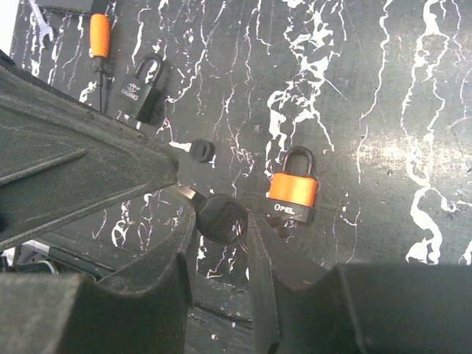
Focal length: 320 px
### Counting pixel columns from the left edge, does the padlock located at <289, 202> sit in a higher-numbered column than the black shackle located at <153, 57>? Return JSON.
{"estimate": "yes"}

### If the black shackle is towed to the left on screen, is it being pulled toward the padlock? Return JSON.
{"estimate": "no"}

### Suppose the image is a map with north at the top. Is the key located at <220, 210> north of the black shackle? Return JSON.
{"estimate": "no"}

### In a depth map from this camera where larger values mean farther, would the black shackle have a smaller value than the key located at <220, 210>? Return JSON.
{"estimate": "no"}

